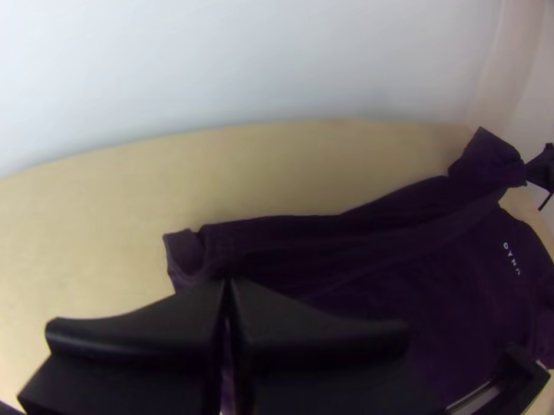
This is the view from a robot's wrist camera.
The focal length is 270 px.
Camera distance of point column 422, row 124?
Depth: 54.8 centimetres.

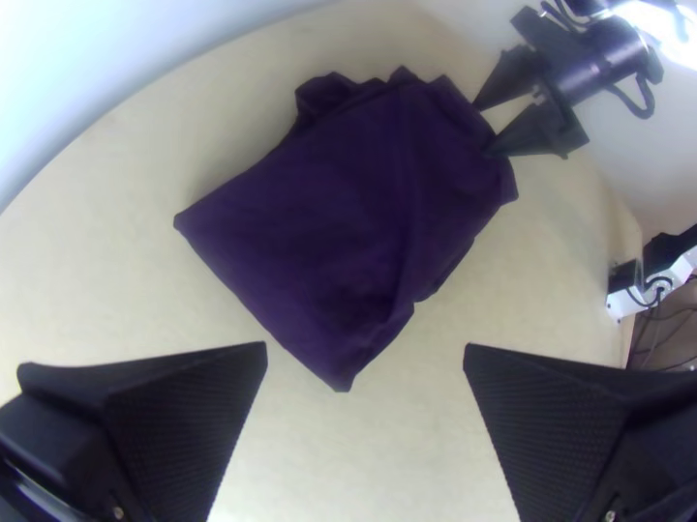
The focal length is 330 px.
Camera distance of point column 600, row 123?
Depth: 57.1 centimetres.

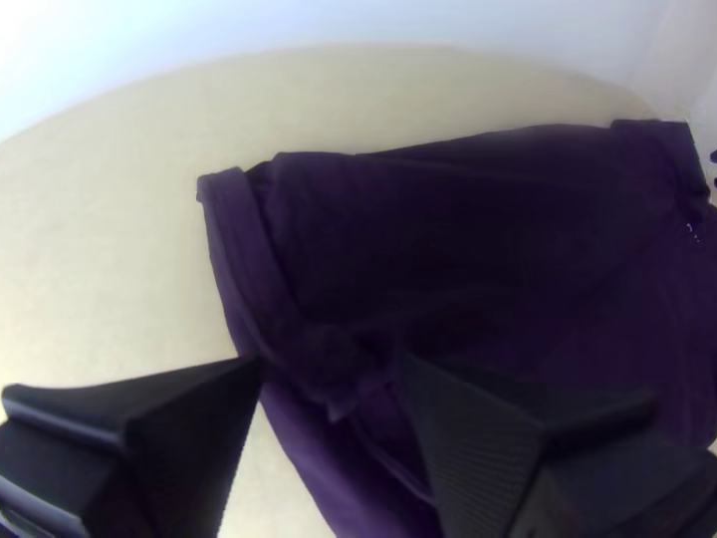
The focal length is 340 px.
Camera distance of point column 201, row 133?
Depth: 22.3 centimetres.

